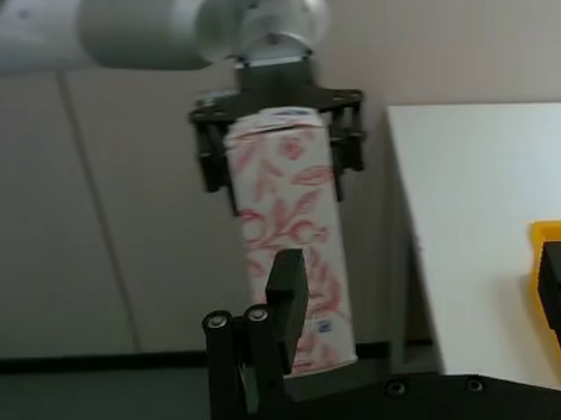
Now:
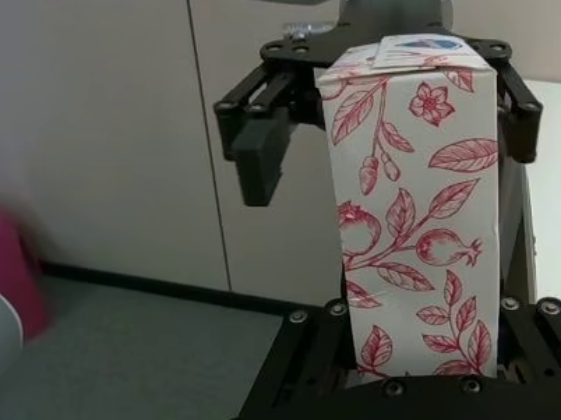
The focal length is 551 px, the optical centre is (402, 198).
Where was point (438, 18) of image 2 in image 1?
[310, 76]
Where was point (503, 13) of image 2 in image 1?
[363, 50]
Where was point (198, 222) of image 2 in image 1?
[96, 287]
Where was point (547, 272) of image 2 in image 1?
[434, 264]
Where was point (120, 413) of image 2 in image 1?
out of view
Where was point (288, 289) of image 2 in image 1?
[200, 337]
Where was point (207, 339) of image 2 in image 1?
[122, 405]
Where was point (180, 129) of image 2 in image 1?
[65, 196]
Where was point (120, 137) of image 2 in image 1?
out of view
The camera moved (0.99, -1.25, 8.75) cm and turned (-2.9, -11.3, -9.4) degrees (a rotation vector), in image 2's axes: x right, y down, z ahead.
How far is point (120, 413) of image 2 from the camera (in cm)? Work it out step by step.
Same point in image 1: out of view, so can't triangulate
Depth by eye ≈ 104.0 cm
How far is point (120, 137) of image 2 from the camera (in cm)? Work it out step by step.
Same point in image 1: out of view, so can't triangulate
Depth by eye ≈ 103.5 cm
